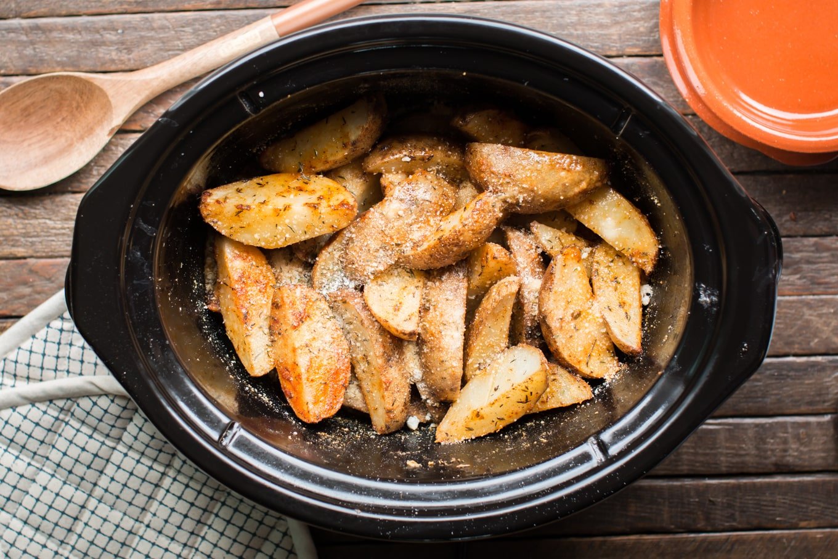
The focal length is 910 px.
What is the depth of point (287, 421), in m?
0.482
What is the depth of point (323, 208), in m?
0.463
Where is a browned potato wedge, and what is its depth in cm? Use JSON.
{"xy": [278, 209], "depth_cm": 46.4}
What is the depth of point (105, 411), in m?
0.555
